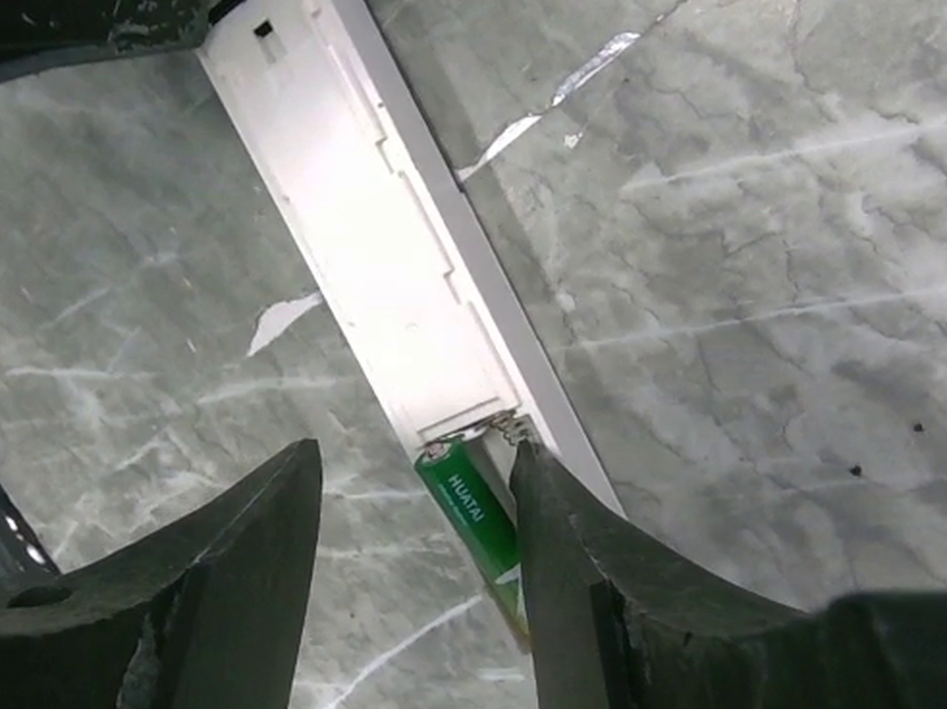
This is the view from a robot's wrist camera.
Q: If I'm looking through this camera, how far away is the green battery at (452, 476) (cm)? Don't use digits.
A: Fourteen centimetres
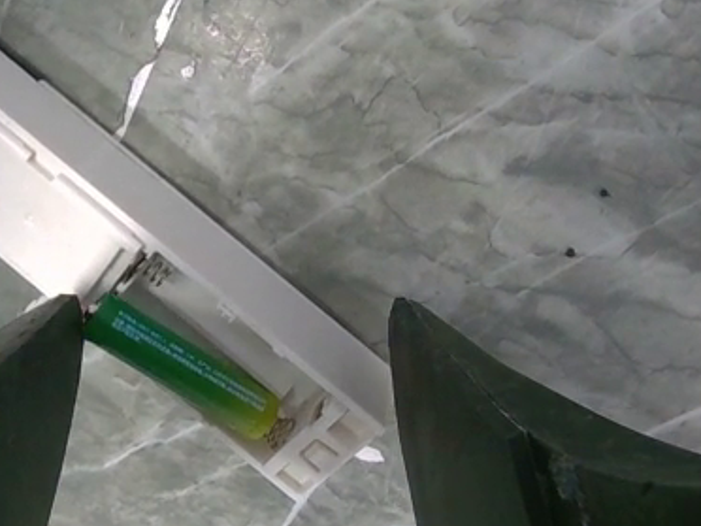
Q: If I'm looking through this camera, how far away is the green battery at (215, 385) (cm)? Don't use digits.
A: Fifteen centimetres
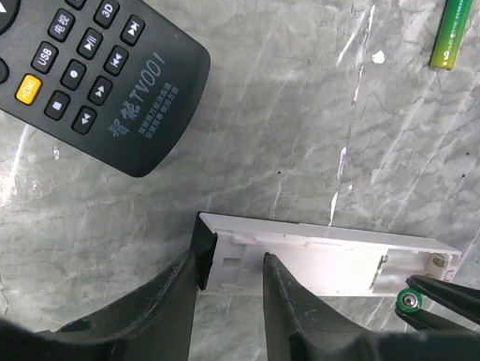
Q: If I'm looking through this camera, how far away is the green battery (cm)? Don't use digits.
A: Seventeen centimetres
